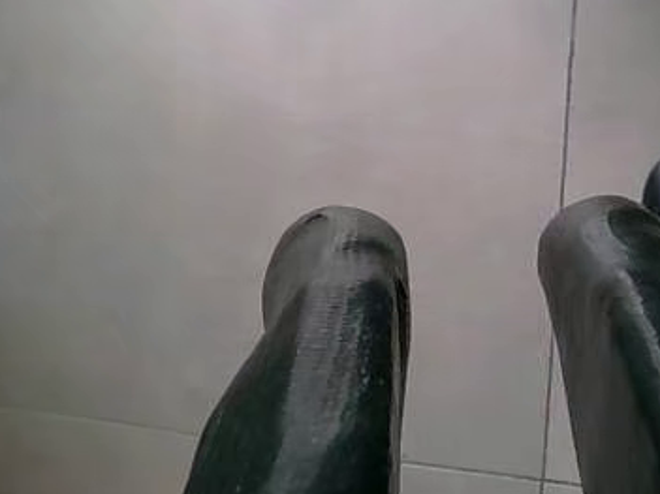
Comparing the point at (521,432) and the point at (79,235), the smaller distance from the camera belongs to the point at (521,432).
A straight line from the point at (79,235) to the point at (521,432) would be 44 cm long.
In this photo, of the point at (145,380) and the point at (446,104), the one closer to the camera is the point at (446,104).
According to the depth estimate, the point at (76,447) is 77 cm from the camera.
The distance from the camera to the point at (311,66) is 65 cm.
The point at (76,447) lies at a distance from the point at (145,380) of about 10 cm.
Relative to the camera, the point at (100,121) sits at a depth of 72 cm.
